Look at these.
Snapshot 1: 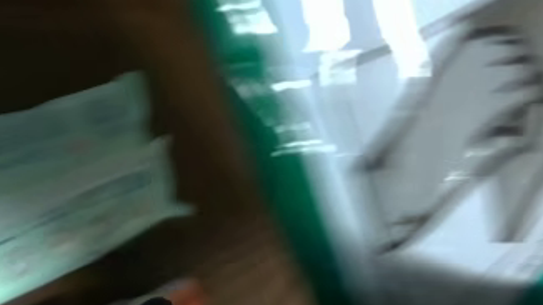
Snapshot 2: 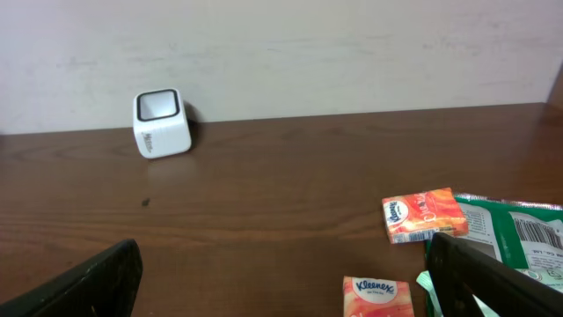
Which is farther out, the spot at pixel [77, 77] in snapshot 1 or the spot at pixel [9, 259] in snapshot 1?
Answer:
The spot at pixel [77, 77] in snapshot 1
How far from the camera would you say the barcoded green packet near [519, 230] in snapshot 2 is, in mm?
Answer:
291mm
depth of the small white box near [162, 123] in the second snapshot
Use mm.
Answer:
478mm
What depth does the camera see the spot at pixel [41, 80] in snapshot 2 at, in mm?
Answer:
577mm
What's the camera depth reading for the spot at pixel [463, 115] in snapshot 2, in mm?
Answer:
574mm
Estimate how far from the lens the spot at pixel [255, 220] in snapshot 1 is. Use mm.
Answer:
351mm
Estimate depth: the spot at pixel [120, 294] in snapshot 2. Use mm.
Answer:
84mm
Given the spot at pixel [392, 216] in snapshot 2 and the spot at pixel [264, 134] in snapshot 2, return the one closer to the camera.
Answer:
The spot at pixel [392, 216] in snapshot 2
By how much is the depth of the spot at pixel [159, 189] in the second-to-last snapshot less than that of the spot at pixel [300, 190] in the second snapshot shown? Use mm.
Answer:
82mm
